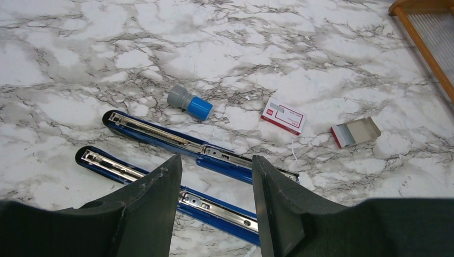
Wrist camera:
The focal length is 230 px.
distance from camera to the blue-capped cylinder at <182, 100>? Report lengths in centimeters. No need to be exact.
~34 cm
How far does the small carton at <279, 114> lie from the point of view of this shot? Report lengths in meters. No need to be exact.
~0.37 m
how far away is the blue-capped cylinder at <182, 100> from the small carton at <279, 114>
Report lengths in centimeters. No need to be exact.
~16 cm
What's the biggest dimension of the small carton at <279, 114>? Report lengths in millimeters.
~66 mm
